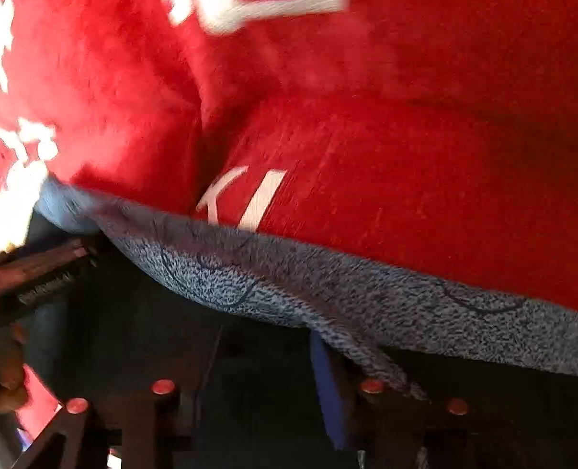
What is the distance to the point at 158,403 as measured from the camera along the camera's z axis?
0.229ft

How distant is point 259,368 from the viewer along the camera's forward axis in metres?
0.125

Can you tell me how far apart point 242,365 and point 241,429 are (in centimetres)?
3.1

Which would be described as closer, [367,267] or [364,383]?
[364,383]

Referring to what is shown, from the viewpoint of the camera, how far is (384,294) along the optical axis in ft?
0.404

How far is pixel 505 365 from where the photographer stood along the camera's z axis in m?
0.099

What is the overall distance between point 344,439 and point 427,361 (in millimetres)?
64

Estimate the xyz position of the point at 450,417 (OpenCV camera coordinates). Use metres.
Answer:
(0.048, 0.051, 0.063)

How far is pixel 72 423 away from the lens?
0.054m

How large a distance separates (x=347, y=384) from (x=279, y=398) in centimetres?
4.6

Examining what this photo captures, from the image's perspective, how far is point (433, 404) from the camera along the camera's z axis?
2.72 inches

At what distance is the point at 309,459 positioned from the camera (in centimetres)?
9.9

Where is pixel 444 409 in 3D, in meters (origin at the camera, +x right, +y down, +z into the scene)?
(0.047, 0.050, 0.067)

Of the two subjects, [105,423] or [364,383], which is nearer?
[105,423]

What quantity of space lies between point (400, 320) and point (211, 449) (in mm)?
105

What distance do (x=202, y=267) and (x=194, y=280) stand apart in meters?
0.010

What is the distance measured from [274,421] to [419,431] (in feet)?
0.240

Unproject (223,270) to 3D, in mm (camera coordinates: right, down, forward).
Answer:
(-29, 16, 129)

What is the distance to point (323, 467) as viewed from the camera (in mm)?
96

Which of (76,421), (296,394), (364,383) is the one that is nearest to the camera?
(76,421)

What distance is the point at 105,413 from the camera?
2.44 inches

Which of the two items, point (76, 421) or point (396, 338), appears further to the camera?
point (396, 338)

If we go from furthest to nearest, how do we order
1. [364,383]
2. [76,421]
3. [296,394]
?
1. [296,394]
2. [364,383]
3. [76,421]
